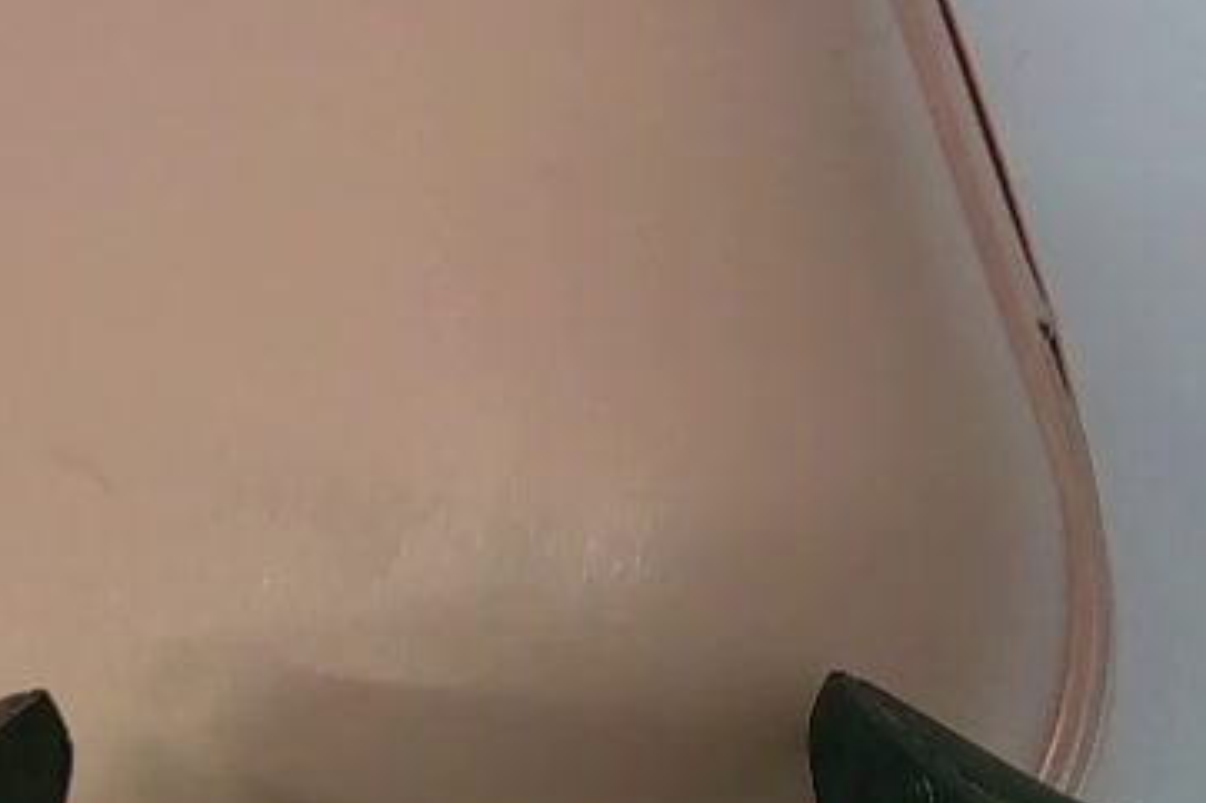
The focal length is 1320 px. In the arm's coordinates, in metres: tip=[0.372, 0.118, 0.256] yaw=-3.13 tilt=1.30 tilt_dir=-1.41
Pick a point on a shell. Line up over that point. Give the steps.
Shell: at (311, 298)
Where the gripper would land: (471, 751)
Gap right in the picture ≈ -0.021 m
Gap up in the picture ≈ 0.067 m
Picture right, in the arm's axes = (cos(yaw), sin(yaw)) = (cos(-3.13), sin(-3.13)) = (-1.000, -0.012)
Picture up, in the arm's axes = (-sin(yaw), cos(yaw)) = (0.012, -1.000)
Move = gap right × picture right + gap up × picture up = -0.021 × (-1.000, -0.012) + 0.067 × (0.012, -1.000) = (0.022, -0.067) m
Target = tip + move = (0.372, 0.118) + (0.022, -0.067) = (0.394, 0.051) m
Distance to move = √(0.022² + (-0.067)²) = 0.071 m
Lined up to begin with (within 0.02 m)? 0.071 ≥ 0.02, so no
